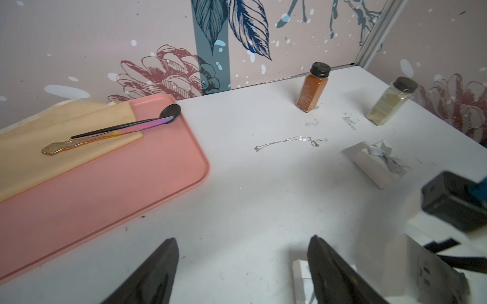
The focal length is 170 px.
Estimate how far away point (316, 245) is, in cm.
8.8
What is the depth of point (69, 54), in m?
0.318
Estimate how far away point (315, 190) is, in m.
0.317
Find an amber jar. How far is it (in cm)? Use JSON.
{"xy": [317, 78], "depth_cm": 39.1}
